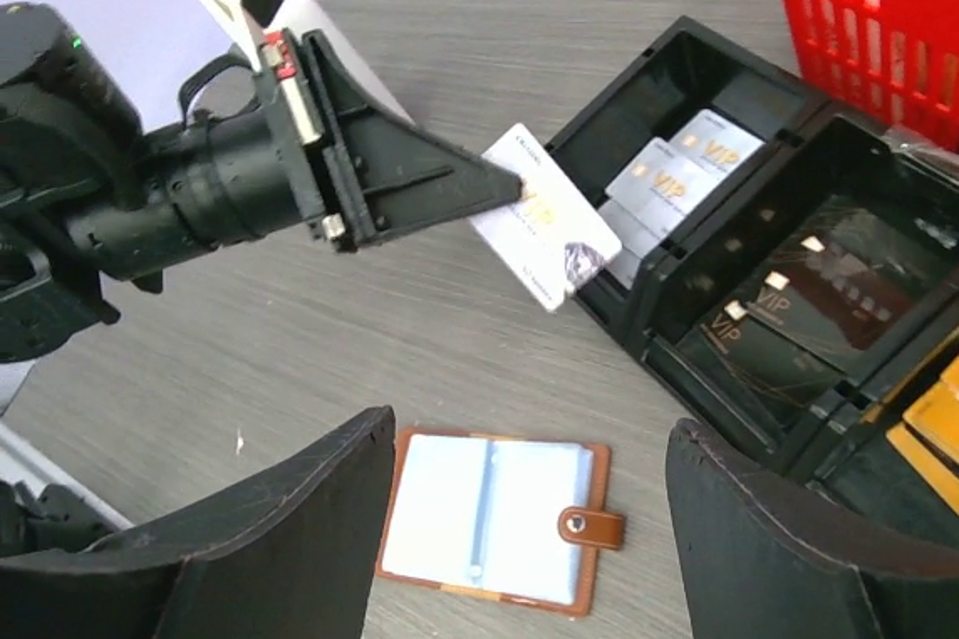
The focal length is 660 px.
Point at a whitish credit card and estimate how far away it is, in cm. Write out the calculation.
Location: (661, 187)
Edges: (636, 215), (686, 159)
Size in the image = sqrt((686 - 636)**2 + (215 - 159)**2) = 75 px
True size ~ 5.2 cm
Depth = focal length * true size / size in the image = 660 * 5.2 / 75 = 45.8 cm
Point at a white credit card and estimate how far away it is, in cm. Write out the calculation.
Location: (554, 240)
Edges: (496, 251), (573, 184)
Size in the image = sqrt((573 - 496)**2 + (251 - 184)**2) = 102 px
True size ~ 5.3 cm
Depth = focal length * true size / size in the image = 660 * 5.3 / 102 = 34.3 cm
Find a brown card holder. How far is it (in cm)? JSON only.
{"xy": [590, 527], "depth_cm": 38.1}
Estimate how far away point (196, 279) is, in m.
0.623
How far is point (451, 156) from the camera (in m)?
0.325
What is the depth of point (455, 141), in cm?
56.2
